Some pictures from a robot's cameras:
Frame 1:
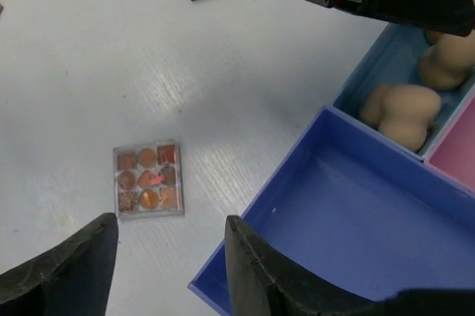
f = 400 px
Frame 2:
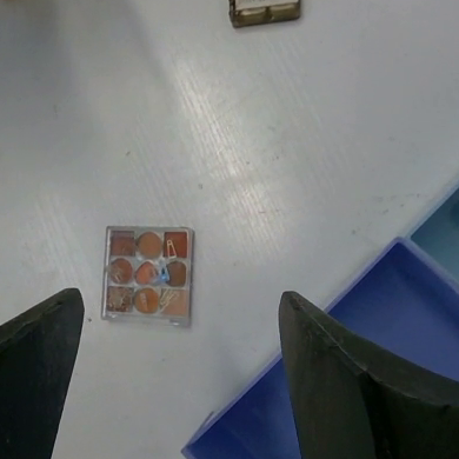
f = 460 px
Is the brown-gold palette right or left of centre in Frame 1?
Left.
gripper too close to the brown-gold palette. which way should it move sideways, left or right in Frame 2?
Right.
